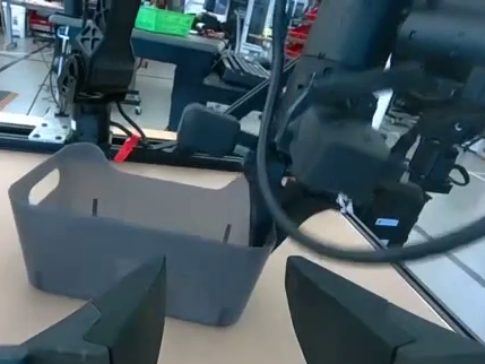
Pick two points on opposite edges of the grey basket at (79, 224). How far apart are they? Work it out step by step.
Real size ≈ 19.1 cm
Edges: (13, 206), (266, 259)
Size in the image = √((266 − 13)² + (259 − 206)²) = 258 px
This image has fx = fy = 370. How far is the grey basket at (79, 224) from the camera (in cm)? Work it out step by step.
Distance = focal length × real size ÷ size in the image = 370 × 19.1 ÷ 258 = 27.4 cm
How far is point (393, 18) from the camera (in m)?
0.215
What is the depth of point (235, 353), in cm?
29.4
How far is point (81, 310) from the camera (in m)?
0.070
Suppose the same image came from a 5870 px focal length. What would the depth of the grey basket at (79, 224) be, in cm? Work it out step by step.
Distance = focal length × real size ÷ size in the image = 5870 × 19.1 ÷ 258 = 434.6 cm
